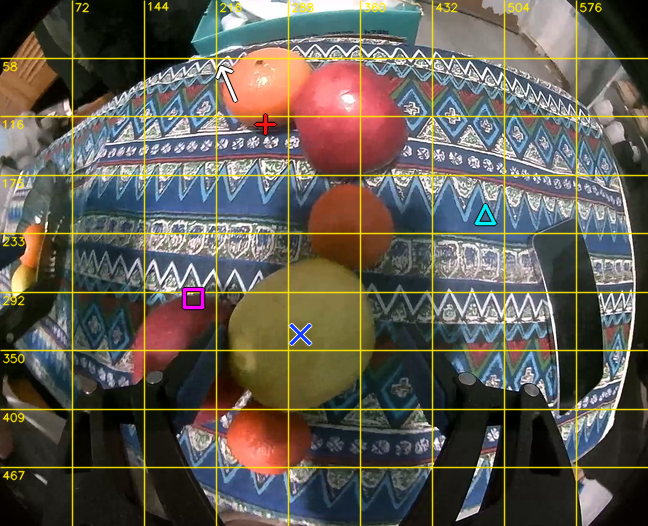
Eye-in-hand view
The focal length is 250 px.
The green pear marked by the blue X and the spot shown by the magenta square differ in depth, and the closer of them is the green pear marked by the blue X.
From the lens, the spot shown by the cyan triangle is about 16 centimetres away.
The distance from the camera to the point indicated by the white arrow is 17 centimetres.
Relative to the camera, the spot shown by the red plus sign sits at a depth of 15 centimetres.
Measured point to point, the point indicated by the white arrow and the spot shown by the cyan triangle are 26 centimetres apart.
